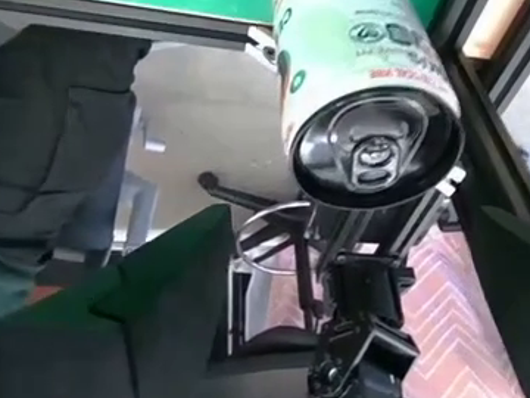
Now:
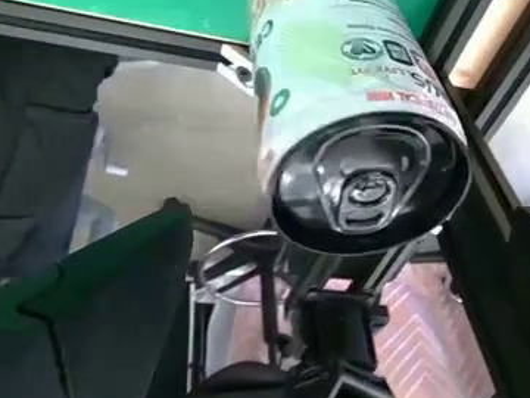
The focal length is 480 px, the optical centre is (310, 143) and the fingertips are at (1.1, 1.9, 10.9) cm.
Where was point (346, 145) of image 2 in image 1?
[354, 116]
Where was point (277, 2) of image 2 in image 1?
out of view
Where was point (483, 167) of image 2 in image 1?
[492, 132]
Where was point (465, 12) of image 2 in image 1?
out of view
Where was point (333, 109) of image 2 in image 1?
[342, 86]
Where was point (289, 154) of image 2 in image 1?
[306, 125]
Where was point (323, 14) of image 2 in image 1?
[334, 1]
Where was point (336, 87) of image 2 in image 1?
[344, 67]
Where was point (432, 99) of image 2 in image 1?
[426, 74]
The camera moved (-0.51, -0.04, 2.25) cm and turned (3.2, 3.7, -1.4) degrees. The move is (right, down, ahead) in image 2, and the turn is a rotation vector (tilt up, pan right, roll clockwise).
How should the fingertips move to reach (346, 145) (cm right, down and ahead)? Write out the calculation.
Match in image 1: (354, 116)
Lens distortion: small
Without the rotation = (354, 116) rotated by (-3.2, -3.7, 1.4) degrees = (323, 144)
Disparity in x = 323 - 346 = -23 px
Pixels from centre = 323 - 310 = 13 px
Depth = (focal length * move right - pixels from centre * move ahead) / disparity = (480 * (-0.51) - 13 * 2.25) / (-23) = (-244.8 - 29.25) / (-23) = -274.05 / (-23) = 11.9 cm
Right of the camera = (x - centre x) * depth / focal length = (346 - 310) * 11.9 / 480 = 0.9 cm
Down from the camera = (y - centre y) * depth / focal length = (145 - 143) * 11.9 / 480 = 0.0 cm
Offset = (right, down, depth) - fingertips = (0.9, 0.0, 11.9) - (1.1, 1.9, 10.9) = (-0.2, -1.9, 1.0) cm
Between the fingers? no
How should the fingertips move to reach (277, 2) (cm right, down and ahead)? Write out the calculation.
Match in image 1: out of view, so can't triangulate
Depth by eye: about 16.1 cm
Right of the camera = (x - centre x) * depth / focal length = (277 - 310) * 16.1 / 480 = -1.1 cm
Down from the camera = (y - centre y) * depth / focal length = (2 - 143) * 16.1 / 480 = -4.7 cm
Offset = (right, down, depth) - fingertips = (-1.1, -4.7, 16.1) - (1.1, 1.9, 10.9) = (-2.2, -6.6, 5.2) cm
Between the fingers? no
